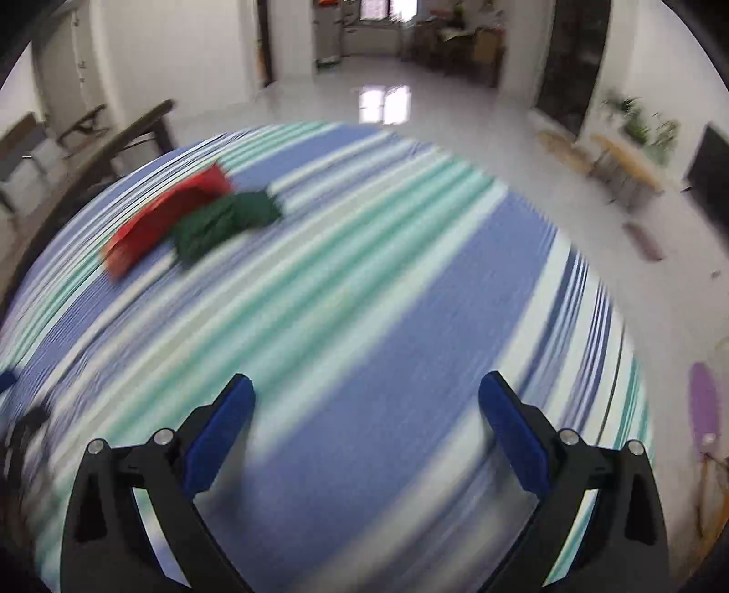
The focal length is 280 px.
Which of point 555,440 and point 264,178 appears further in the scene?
point 264,178

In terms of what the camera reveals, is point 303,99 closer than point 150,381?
No

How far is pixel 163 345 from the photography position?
0.407 feet

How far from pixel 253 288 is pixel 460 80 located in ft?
13.66

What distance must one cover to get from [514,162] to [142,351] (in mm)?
1658

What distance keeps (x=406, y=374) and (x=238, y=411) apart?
0.235 feet

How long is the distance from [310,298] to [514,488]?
5.23 inches

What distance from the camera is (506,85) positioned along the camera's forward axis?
8.315ft

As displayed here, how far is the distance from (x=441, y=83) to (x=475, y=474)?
3.61m

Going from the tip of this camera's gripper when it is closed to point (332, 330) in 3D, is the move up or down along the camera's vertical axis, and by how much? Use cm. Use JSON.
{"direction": "up", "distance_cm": 2.3}

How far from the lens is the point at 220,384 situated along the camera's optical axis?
0.373 feet

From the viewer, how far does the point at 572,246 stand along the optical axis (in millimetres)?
169

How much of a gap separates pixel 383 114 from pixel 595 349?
6.399 feet

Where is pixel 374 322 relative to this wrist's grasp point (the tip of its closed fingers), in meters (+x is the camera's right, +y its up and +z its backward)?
(0.004, 0.027, -0.004)

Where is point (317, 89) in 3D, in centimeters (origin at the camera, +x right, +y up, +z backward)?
(-44.7, 203.6, -209.2)

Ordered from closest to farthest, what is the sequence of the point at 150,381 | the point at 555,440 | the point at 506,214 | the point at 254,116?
1. the point at 555,440
2. the point at 150,381
3. the point at 506,214
4. the point at 254,116

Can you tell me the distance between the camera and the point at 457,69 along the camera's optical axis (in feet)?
8.63

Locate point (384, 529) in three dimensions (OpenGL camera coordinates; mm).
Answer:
(8, -86, -80)

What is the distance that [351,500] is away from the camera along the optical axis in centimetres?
8.7

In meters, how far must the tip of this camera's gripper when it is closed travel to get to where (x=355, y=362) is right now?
0.01

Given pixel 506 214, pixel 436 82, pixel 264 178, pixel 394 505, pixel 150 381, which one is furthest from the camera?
pixel 436 82

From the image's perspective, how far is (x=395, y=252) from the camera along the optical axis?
6.30 inches

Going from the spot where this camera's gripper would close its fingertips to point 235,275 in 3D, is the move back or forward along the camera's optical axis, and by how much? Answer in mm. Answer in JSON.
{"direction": "forward", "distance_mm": 22}

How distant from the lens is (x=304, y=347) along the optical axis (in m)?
0.13

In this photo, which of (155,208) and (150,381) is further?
(155,208)

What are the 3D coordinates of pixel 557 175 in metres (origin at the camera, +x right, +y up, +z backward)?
(1.105, 0.723, -1.202)

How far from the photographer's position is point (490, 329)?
0.13 metres
